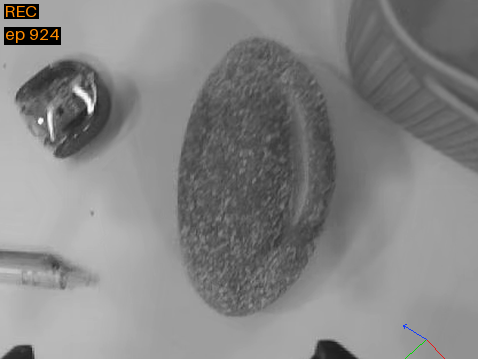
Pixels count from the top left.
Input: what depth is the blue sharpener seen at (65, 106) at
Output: Roughly 0.256 metres
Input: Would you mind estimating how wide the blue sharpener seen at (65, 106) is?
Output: Roughly 0.041 metres
